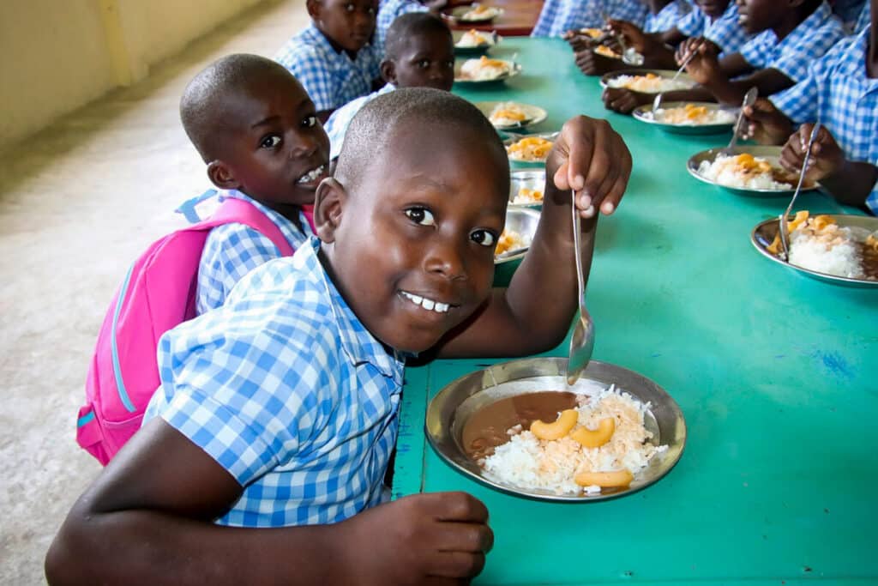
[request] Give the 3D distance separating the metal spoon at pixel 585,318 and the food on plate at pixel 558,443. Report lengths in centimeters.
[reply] 14.0cm.
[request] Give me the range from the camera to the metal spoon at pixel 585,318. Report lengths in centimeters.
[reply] 105.9cm.
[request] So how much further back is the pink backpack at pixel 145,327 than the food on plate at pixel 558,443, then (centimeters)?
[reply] 23.7cm.
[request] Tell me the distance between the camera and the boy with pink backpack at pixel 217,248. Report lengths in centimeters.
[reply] 128.5cm.
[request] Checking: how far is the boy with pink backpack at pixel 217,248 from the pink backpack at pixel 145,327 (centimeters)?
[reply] 13.1cm.
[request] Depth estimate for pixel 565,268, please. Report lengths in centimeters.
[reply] 119.1cm.
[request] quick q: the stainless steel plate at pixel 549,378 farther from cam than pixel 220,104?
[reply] No.
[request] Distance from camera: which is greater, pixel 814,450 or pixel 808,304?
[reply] Pixel 808,304.
